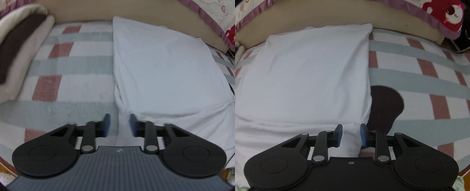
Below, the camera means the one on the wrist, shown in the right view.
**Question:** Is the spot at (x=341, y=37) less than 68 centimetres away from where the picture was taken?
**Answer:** yes

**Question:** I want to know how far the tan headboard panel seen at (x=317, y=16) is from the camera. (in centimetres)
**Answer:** 30.6 centimetres

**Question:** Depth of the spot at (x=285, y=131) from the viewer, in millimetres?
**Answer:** 184 millimetres

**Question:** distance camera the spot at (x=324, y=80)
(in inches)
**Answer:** 9.2 inches

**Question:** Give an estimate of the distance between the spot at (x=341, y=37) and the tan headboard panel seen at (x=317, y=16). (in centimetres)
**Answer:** 16.2 centimetres

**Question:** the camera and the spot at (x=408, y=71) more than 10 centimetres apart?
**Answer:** yes

